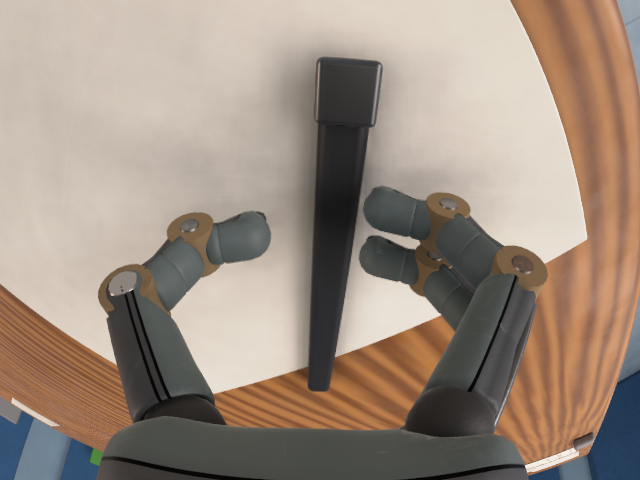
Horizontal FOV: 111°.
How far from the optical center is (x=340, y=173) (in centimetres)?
10.4

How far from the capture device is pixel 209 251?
0.096 m

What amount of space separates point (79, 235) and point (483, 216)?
19.1cm

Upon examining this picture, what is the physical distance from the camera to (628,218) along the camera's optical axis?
119 millimetres

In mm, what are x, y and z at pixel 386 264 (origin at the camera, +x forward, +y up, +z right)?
(104, -8, 21)

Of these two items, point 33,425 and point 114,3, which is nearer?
point 114,3

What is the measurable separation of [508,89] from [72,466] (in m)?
3.936

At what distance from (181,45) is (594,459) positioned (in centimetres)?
437.3

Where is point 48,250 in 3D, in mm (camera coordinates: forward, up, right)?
(148, -6, -160)

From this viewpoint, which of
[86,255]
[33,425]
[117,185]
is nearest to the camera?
[117,185]

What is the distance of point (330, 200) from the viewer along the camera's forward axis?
11.1 cm

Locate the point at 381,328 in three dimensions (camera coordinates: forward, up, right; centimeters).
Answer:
(17.5, -4.9, 3.4)

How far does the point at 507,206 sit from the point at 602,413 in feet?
2.112

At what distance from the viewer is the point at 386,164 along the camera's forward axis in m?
0.110

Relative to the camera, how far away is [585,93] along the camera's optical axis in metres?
0.085

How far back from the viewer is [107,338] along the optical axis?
210 mm

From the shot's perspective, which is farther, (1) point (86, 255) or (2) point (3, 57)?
(1) point (86, 255)

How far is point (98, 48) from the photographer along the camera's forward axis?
8.1cm

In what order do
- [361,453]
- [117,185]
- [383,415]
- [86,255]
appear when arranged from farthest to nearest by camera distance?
1. [383,415]
2. [86,255]
3. [117,185]
4. [361,453]

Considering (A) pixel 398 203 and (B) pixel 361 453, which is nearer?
(B) pixel 361 453

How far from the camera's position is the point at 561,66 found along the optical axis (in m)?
0.081

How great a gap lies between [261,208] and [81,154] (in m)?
0.081

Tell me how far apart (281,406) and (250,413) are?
0.047 meters
